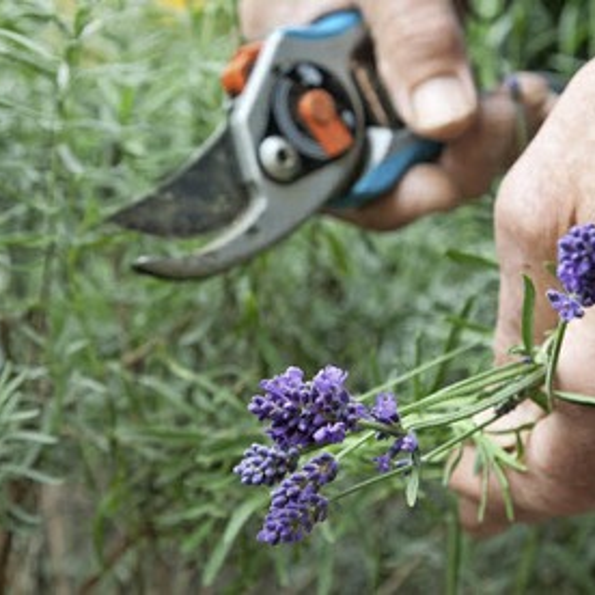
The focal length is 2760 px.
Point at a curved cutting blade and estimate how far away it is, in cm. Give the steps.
Position in the image: (192, 195)
Edge pixels: (134, 229), (238, 167)
Size in the image = √((238 - 134)² + (229 - 167)²) = 121 px
Real size ≈ 4.2 cm
Distance = focal length × real size / size in the image = 2760 × 4.2 / 121 = 95.8 cm
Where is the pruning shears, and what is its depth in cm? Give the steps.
Position in the image: (281, 149)
Edge pixels: (139, 270), (376, 72)
Size in the image = √((376 - 139)² + (270 - 72)²) = 309 px
Real size ≈ 10.7 cm
Distance = focal length × real size / size in the image = 2760 × 10.7 / 309 = 95.6 cm
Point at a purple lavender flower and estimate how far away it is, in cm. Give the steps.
Position in the image: (307, 408)
Edge pixels: (251, 408), (363, 408)
Size in the image = 363 - 251 = 112 px
Real size ≈ 2.9 cm
Distance = focal length × real size / size in the image = 2760 × 2.9 / 112 = 71.5 cm
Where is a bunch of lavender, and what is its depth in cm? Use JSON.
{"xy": [425, 419], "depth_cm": 76.7}
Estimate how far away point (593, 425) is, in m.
0.848
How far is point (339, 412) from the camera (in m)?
0.709
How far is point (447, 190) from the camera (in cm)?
98.3
